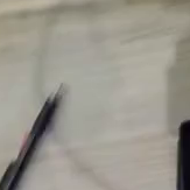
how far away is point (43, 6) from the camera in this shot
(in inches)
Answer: Around 16.4 in.
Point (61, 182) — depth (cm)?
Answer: That's 44.0 cm.
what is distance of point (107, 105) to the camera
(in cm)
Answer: Its depth is about 42.0 cm.
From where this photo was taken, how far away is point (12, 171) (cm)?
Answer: Somewhere near 43.8 cm.
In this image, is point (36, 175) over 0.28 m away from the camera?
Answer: Yes.
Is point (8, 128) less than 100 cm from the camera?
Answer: Yes.
